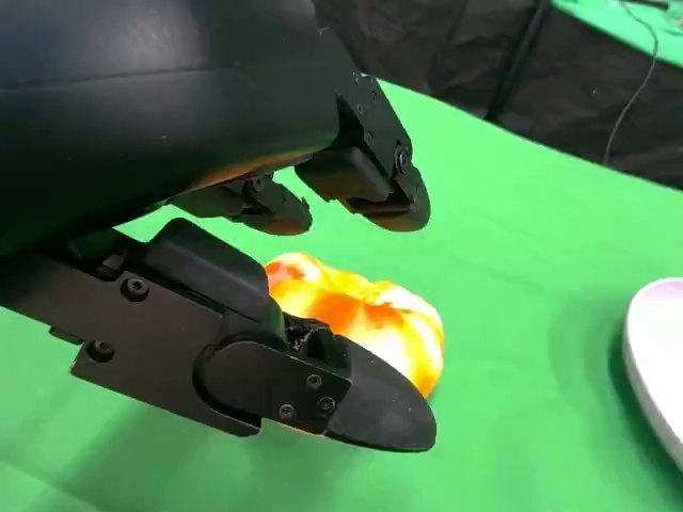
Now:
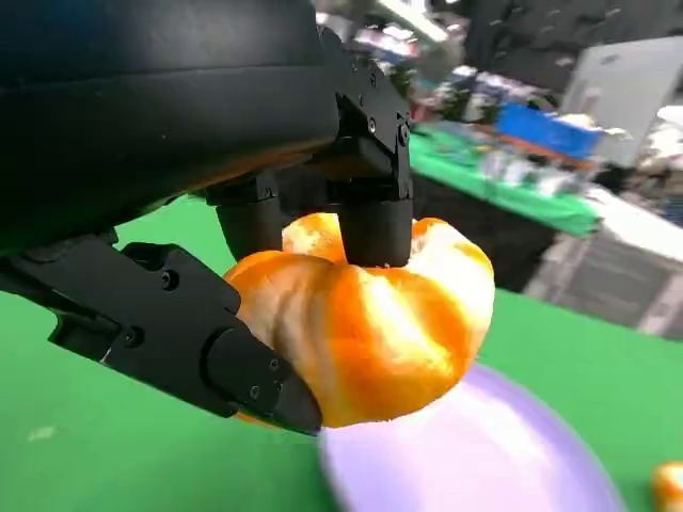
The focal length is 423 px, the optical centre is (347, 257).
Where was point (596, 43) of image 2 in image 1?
out of view
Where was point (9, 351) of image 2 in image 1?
[306, 242]
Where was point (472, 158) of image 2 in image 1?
out of view
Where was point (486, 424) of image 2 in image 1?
out of view
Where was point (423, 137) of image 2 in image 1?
[659, 8]
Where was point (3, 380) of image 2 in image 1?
hidden
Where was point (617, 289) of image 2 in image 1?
out of view
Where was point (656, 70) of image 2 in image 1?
out of view
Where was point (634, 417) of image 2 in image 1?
out of view
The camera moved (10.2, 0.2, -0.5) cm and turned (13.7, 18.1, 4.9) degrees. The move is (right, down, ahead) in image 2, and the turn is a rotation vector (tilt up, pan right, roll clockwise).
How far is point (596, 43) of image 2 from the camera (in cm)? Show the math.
Match in image 1: out of view, so can't triangulate
Depth by eye ~ 201.0 cm
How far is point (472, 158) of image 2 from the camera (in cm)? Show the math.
Match in image 1: out of view, so can't triangulate
Depth by eye ~ 116.6 cm
